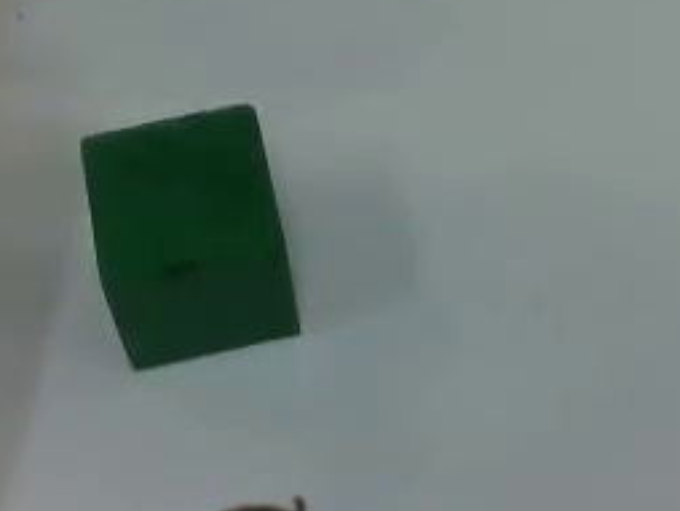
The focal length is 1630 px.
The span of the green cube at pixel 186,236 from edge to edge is 4.8 cm.
